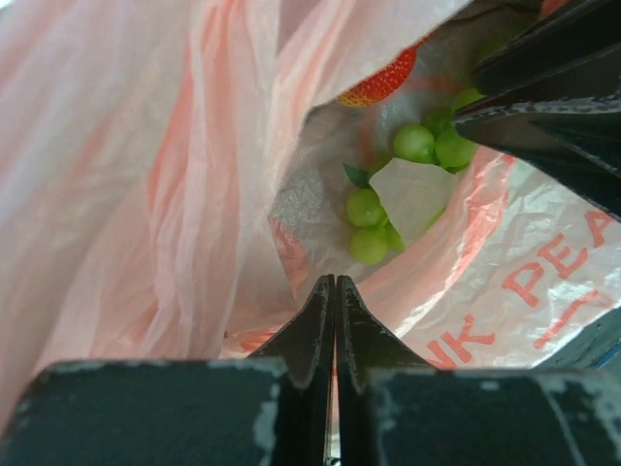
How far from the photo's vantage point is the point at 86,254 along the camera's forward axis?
166mm

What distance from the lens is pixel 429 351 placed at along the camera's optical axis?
143 mm

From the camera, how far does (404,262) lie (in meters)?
0.16

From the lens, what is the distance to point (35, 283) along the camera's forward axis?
0.16m

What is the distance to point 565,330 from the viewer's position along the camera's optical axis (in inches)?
5.41

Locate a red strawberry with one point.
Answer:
(379, 83)

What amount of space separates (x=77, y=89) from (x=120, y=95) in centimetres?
1.4

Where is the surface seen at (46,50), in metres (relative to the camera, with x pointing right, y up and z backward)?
(-0.089, 0.062, -0.148)

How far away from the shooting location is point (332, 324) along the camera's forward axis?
10.1 centimetres

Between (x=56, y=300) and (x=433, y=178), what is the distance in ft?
0.50

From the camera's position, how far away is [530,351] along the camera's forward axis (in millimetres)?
138

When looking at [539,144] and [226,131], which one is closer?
[539,144]

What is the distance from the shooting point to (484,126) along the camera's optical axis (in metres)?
0.13

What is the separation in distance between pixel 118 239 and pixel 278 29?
0.10 meters

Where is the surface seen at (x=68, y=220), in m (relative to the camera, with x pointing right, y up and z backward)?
(-0.090, 0.005, -0.164)

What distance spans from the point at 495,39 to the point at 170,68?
0.16 meters

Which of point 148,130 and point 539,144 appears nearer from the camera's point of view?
point 539,144

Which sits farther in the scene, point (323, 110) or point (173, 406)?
point (323, 110)
